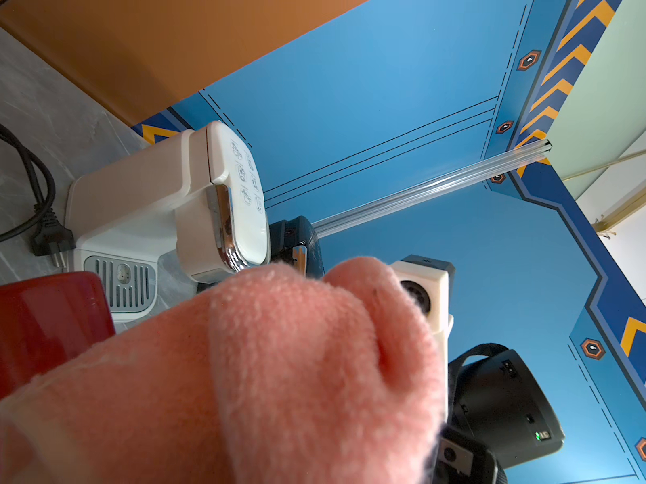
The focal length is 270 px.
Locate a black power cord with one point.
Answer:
(48, 235)

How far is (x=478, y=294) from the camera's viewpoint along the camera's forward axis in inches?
31.42

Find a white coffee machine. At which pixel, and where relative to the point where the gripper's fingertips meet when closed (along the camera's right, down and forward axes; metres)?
[148, 201], offset (-0.209, -0.094, 0.229)

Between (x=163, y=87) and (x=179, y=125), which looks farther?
(x=179, y=125)

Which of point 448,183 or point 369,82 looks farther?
point 448,183

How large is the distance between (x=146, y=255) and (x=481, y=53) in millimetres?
721

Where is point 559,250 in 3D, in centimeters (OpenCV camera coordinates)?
(67.7, 2.2, 76.7)

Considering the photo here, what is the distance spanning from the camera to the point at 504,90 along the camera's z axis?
2.084 ft

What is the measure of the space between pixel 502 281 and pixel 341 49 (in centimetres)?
72.3

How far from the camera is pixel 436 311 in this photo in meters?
0.149

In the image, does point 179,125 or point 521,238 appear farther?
point 521,238

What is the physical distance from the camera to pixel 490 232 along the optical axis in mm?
838

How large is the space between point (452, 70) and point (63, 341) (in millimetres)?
711

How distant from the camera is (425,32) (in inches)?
19.26

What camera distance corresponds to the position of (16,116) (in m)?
0.340

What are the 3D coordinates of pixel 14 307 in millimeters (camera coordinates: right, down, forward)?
(-166, 33, 148)

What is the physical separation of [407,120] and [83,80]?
2.094 ft

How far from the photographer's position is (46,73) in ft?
1.275

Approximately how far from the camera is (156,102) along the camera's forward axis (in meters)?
0.500

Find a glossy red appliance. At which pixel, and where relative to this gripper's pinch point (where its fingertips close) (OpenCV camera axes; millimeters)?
(22, 335), offset (-163, -2, 52)
